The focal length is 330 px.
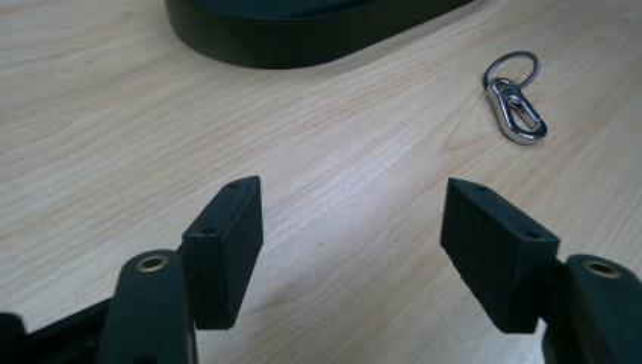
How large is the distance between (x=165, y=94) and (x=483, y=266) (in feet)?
0.580

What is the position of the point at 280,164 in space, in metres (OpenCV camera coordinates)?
(-0.019, -0.008, 0.157)

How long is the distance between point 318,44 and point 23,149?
0.160 m

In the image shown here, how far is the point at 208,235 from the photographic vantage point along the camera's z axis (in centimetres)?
6.8

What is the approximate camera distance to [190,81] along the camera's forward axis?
19.0 cm

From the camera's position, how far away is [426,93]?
0.197m

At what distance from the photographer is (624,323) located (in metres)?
0.049

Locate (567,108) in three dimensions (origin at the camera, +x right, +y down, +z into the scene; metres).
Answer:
(0.148, -0.044, 0.196)

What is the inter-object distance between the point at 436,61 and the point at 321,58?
7.8 cm

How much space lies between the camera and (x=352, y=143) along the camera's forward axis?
6.62 inches

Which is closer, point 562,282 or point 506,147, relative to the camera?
point 562,282

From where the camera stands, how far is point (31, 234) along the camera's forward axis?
5.03 inches

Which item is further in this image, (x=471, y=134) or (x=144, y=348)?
(x=471, y=134)

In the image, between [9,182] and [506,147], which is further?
[506,147]

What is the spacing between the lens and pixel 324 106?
0.184 m

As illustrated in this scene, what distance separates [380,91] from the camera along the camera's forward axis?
7.67 inches

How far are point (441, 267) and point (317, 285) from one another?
0.164 feet

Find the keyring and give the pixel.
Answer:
[517,106]
